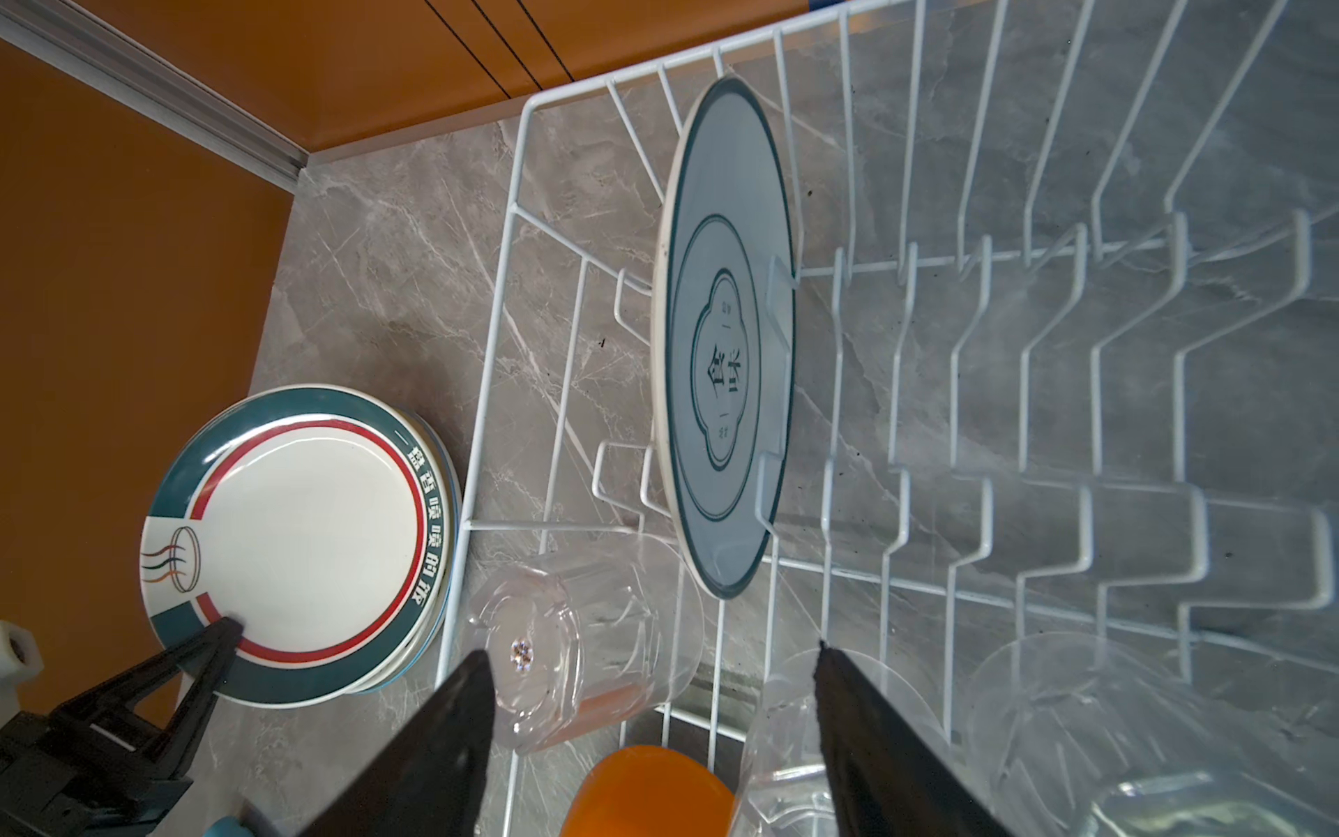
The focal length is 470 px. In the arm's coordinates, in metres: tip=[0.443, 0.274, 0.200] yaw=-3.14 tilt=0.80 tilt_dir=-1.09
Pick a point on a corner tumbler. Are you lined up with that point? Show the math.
Corner tumbler: at (579, 637)
Where the gripper would land if it went straight down: (792, 574)
Offset right in the image ≈ -0.067 m
Offset up in the image ≈ -0.014 m
Image right, in the arm's axes = (cos(yaw), sin(yaw)) = (cos(-3.14), sin(-3.14)) = (-1.000, -0.002)
Image up, in the arm's axes = (-sin(yaw), cos(yaw)) = (0.002, -1.000)
Move = offset right × image right + offset up × image up = -0.067 × (-1.000, -0.002) + (-0.014) × (0.002, -1.000) = (0.067, 0.014) m
Target = tip + move = (0.443, 0.274) + (0.067, 0.014) = (0.510, 0.288) m
Length of the move = √(0.067² + 0.014²) = 0.068 m
Lined up (within 0.02 m)? 0.068 ≥ 0.02, so no
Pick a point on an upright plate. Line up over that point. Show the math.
Upright plate: at (724, 326)
Where the gripper would land if it went straight down: (792, 574)
Offset right in the image ≈ -0.001 m
Offset up in the image ≈ 0.094 m
Image right, in the arm's axes = (cos(yaw), sin(yaw)) = (cos(-3.14), sin(-3.14)) = (-1.000, -0.002)
Image up, in the arm's axes = (-sin(yaw), cos(yaw)) = (0.002, -1.000)
Move = offset right × image right + offset up × image up = -0.001 × (-1.000, -0.002) + 0.094 × (0.002, -1.000) = (0.001, -0.094) m
Target = tip + move = (0.443, 0.274) + (0.001, -0.094) = (0.444, 0.180) m
Length of the move = √(0.001² + (-0.094)²) = 0.094 m
Lined up before moving (within 0.02 m)? 0.094 ≥ 0.02, so no
